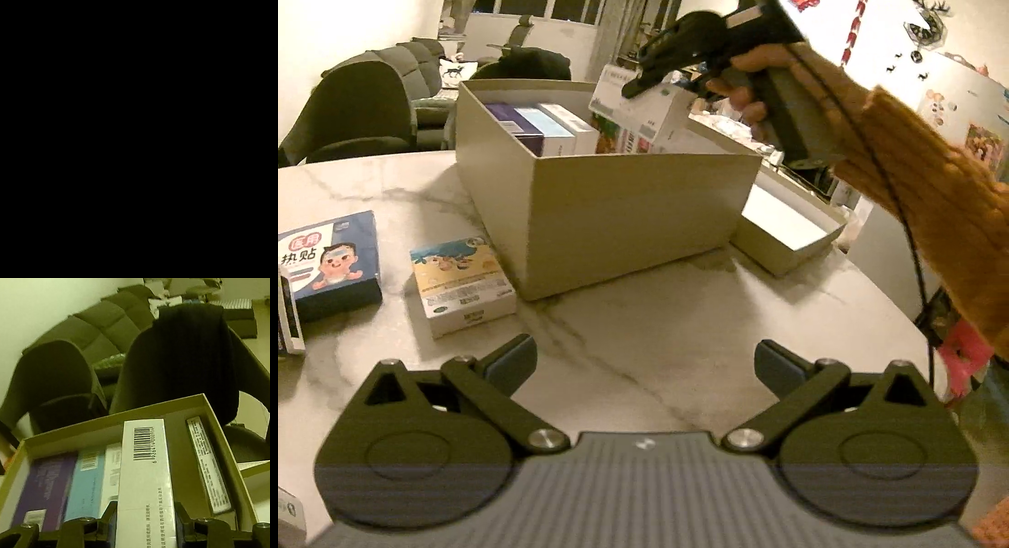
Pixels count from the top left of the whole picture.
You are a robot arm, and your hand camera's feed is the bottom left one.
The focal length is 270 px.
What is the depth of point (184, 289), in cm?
364.2
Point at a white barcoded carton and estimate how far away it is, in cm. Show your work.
Pixel: (145, 483)
Edge pixels: (118, 499), (173, 499)
Span in the image = 173 - 118 = 55 px
Real span ≈ 2.5 cm
Distance from the camera = focal length · real span / span in the image = 270 · 2.5 / 55 = 12.3 cm
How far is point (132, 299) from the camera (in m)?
2.291
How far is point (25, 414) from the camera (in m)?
1.129
